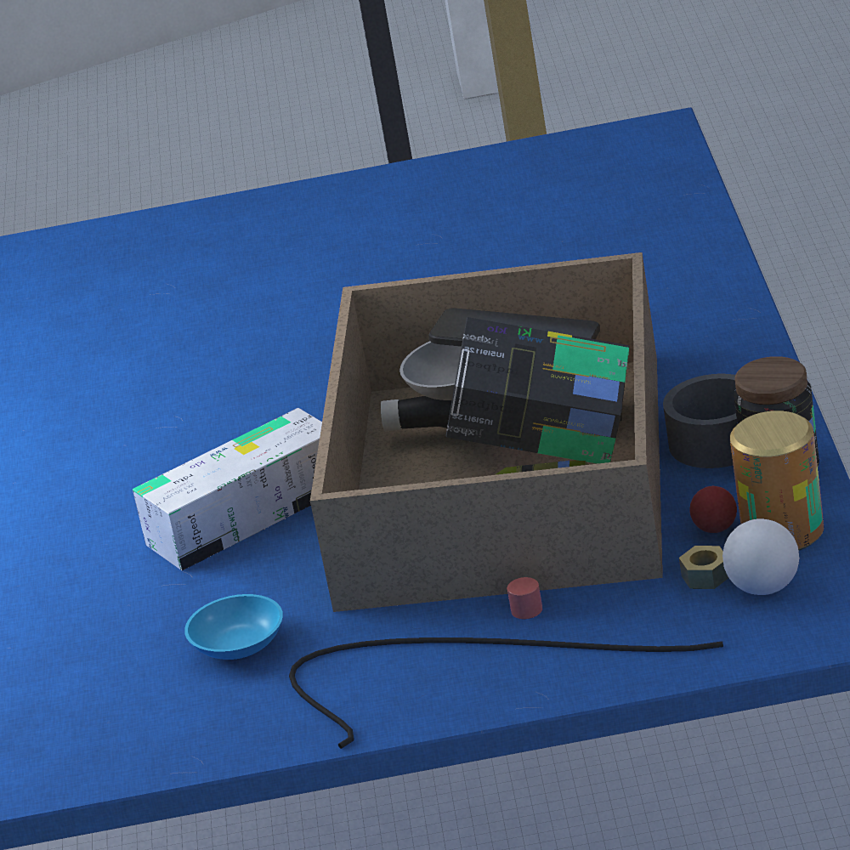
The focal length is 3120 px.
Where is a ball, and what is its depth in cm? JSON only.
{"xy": [713, 509], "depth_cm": 281.5}
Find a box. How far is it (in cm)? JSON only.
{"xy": [230, 490], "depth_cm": 293.1}
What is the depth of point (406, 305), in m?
3.11
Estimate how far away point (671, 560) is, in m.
2.81
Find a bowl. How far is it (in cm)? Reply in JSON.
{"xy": [234, 626], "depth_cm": 282.7}
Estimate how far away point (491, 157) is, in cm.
359.4
